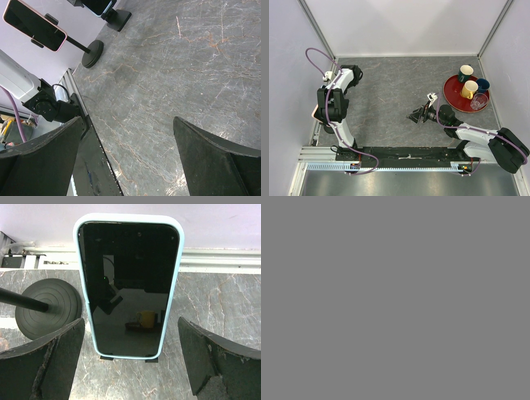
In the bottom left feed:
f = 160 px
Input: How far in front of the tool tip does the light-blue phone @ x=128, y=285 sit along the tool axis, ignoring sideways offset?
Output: approximately 12 millimeters
